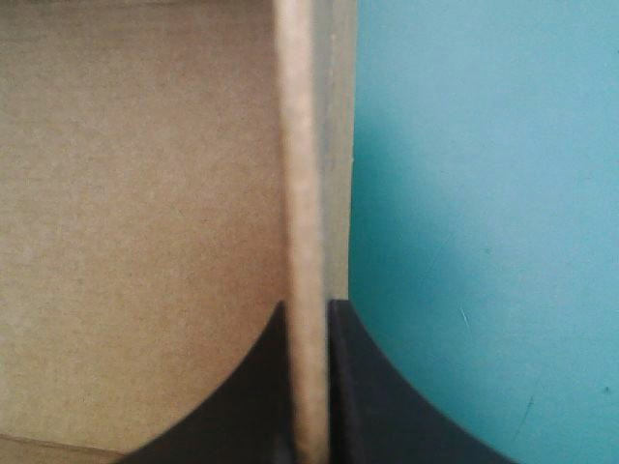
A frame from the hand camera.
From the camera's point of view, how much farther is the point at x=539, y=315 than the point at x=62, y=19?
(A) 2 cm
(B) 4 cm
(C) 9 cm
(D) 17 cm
(C) 9 cm
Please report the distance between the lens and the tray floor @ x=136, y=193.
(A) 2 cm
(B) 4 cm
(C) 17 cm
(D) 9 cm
(C) 17 cm
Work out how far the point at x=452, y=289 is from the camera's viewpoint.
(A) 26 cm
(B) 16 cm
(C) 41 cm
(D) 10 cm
(A) 26 cm
